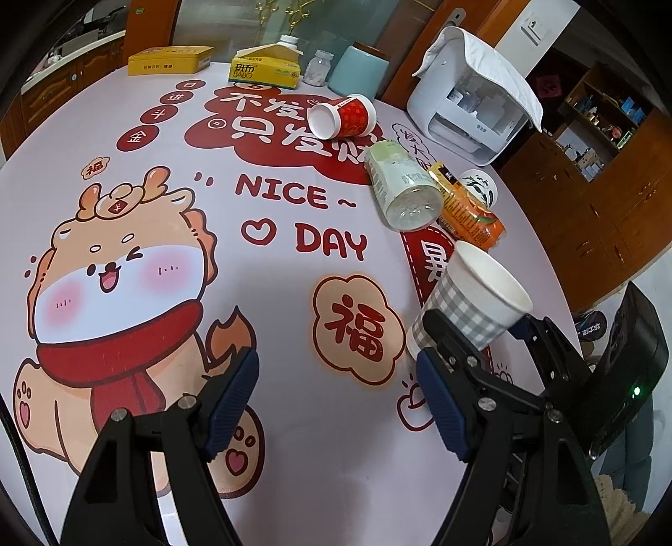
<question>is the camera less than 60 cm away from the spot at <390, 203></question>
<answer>Yep.</answer>
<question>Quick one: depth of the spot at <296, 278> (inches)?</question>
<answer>7.8 in.</answer>
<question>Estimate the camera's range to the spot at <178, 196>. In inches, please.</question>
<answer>7.5 in.</answer>
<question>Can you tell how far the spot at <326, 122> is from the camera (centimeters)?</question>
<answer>29.5 cm.</answer>
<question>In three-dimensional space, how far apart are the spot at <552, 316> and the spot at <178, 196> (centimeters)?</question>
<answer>61.1 cm.</answer>
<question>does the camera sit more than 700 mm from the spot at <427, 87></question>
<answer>Nope.</answer>
